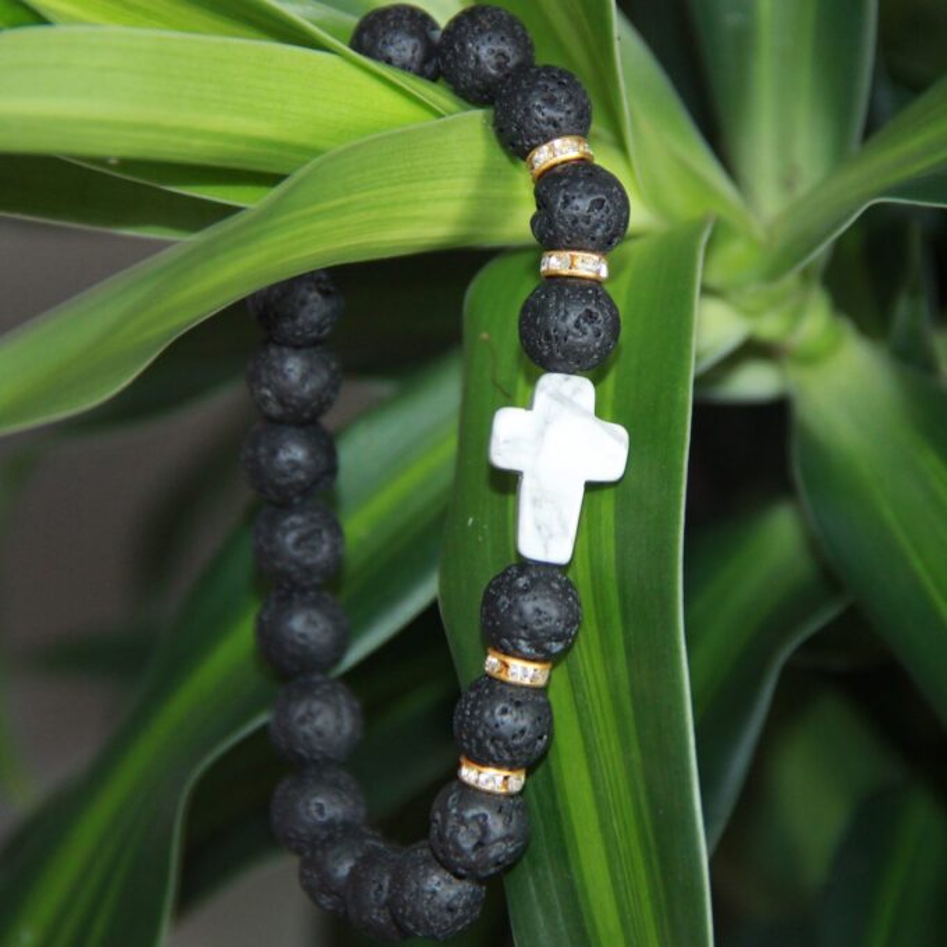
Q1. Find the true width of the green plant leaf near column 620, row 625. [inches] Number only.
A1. 0.8

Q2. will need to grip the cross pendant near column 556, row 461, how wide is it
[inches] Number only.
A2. 0.4

